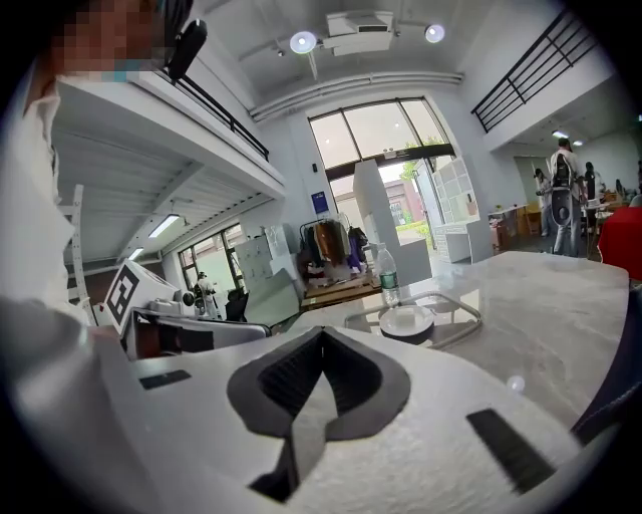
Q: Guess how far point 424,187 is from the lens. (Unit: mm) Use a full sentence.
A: Along the camera's viewing axis, point 424,187 is 3351 mm out.
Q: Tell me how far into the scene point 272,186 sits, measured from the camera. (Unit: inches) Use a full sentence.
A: In camera coordinates, point 272,186 has a depth of 108.4 in.
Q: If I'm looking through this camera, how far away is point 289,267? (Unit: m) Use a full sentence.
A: Measured from the camera, point 289,267 is 2.899 m away.
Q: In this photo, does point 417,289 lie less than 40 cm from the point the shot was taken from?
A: no
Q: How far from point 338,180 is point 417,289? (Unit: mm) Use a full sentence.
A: Point 417,289 and point 338,180 are 3437 mm apart.
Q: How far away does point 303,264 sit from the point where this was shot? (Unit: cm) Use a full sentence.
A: Point 303,264 sits 300.2 cm from the camera.
